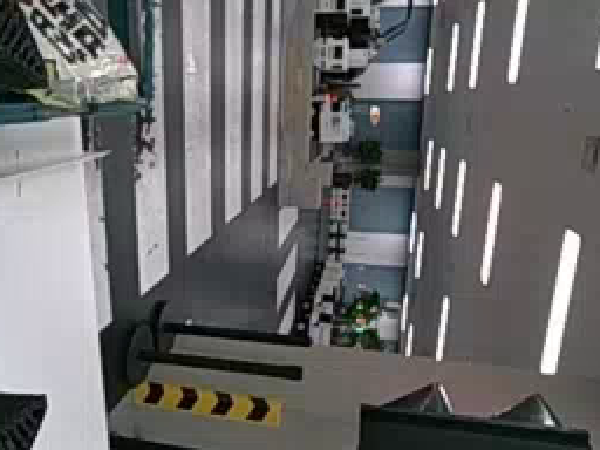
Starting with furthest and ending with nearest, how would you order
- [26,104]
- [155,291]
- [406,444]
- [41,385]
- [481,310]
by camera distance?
[481,310], [155,291], [406,444], [41,385], [26,104]

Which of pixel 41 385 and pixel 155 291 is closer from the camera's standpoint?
pixel 41 385

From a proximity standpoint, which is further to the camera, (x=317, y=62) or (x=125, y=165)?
(x=317, y=62)

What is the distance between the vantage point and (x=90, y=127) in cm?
203.9

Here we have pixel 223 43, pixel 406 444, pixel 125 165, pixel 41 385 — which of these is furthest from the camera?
pixel 223 43

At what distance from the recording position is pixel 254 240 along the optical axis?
5520 mm

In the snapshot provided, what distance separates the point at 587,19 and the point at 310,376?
3.525 metres

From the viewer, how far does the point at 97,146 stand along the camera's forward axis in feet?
6.926

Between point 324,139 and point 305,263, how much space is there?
303.5cm

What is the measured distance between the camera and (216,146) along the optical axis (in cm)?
387.9

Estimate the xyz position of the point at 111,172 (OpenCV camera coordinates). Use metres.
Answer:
(-0.864, -0.243, 2.251)

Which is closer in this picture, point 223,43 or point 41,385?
point 41,385

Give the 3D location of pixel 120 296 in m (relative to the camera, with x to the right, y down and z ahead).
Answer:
(-0.884, 0.352, 2.410)

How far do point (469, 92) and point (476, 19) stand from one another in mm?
1094

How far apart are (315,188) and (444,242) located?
3821mm

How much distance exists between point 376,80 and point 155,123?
1252.5 cm

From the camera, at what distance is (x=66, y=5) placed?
1.342 feet

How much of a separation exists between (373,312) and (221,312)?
24.656 feet

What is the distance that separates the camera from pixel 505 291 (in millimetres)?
5728

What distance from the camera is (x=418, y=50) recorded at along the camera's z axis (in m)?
14.115

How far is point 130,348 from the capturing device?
8.155ft

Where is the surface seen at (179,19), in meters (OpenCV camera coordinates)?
(-0.714, -1.208, 2.958)

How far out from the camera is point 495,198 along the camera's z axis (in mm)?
6356
